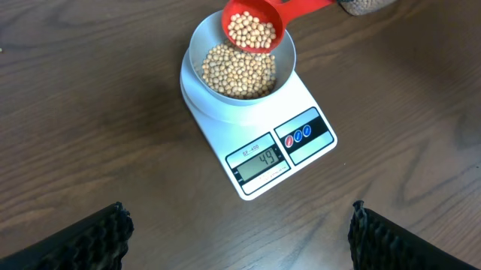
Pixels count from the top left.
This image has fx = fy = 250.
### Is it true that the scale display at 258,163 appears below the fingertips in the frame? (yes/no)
no

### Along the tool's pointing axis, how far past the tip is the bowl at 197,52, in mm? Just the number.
226

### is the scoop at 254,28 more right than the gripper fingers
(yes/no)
yes

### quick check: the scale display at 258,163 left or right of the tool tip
right

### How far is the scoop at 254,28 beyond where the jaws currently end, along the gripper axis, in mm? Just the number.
201

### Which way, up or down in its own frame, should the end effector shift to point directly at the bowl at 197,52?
up

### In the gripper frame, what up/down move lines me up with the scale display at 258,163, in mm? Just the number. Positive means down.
95

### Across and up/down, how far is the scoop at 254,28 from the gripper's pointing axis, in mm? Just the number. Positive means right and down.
12, -61

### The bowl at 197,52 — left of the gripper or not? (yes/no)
yes

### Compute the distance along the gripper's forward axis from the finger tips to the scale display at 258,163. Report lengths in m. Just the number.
0.190

